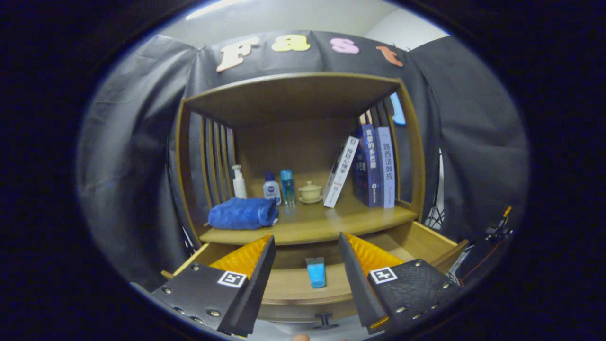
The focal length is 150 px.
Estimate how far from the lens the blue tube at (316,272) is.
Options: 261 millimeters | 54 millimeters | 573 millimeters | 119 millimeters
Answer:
261 millimeters
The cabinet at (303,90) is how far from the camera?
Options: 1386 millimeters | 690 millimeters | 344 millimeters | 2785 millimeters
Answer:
344 millimeters
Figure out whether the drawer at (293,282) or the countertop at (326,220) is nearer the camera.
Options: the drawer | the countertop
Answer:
the drawer
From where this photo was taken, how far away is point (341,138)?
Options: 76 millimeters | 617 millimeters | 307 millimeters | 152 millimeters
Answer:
617 millimeters
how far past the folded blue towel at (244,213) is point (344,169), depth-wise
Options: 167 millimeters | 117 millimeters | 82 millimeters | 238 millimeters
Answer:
117 millimeters
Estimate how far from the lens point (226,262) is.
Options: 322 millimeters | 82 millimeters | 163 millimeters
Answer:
82 millimeters
